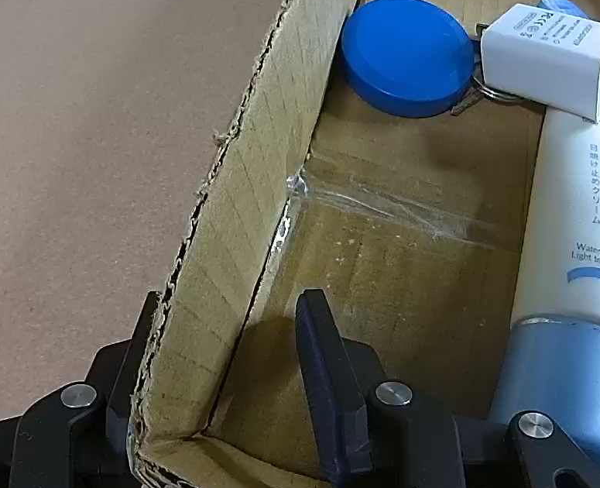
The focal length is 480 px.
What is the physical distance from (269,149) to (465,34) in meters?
0.10

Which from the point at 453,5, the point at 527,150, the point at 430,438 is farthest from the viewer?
the point at 453,5

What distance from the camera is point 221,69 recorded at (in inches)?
6.88

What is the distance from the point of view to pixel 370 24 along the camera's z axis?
0.522 feet

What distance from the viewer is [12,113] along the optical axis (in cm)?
16.8

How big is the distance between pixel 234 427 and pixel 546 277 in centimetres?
9.1

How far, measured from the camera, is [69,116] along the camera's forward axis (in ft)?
0.55

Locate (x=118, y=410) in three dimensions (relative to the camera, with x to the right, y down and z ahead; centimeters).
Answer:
(-3.0, 2.9, 7.4)

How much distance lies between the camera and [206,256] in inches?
3.50

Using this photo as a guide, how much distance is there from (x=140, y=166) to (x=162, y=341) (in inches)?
3.88

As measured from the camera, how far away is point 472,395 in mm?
127

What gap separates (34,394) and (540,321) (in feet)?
0.48

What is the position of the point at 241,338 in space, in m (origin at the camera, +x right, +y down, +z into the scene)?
(-0.016, 0.027, 0.132)

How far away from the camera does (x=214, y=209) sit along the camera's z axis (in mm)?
87

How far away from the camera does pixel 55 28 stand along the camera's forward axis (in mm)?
186

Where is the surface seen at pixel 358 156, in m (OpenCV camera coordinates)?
(0.020, -0.029, 0.155)

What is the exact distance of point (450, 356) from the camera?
13.1 cm

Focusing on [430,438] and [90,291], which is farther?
[90,291]

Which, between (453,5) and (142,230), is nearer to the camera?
(142,230)

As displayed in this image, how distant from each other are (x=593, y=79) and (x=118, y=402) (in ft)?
0.51

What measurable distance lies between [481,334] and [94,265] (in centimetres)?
12.3

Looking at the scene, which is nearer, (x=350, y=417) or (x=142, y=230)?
(x=350, y=417)

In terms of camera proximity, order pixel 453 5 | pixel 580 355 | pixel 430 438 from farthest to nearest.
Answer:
pixel 453 5
pixel 580 355
pixel 430 438
